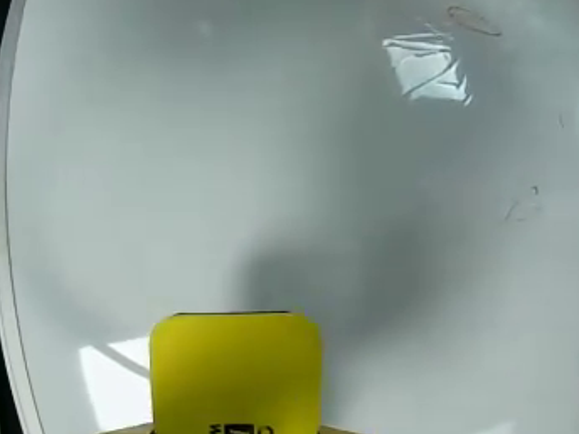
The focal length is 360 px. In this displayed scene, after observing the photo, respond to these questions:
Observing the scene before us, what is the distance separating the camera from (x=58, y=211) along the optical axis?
0.18 meters

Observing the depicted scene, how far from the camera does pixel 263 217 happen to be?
0.19 metres

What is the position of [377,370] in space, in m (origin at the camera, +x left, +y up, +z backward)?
(-0.053, -0.085, -0.185)

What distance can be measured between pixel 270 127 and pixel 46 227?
5.70 inches

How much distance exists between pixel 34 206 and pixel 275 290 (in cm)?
15.4

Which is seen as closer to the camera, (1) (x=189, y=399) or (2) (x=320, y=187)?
(1) (x=189, y=399)

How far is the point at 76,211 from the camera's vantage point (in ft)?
0.58

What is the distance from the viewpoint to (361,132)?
20.8cm

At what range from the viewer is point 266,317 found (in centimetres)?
9.1

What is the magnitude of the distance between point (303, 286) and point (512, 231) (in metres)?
0.15

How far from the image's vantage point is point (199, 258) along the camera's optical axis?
0.18 m

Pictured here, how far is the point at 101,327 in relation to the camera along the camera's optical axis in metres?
0.17

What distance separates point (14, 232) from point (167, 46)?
0.505 feet

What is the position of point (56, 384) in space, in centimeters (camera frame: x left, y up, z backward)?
(13.6, -9.5, -15.8)

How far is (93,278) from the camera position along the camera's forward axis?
0.17m

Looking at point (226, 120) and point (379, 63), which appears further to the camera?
point (379, 63)

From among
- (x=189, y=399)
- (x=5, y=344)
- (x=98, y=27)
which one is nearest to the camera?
(x=189, y=399)
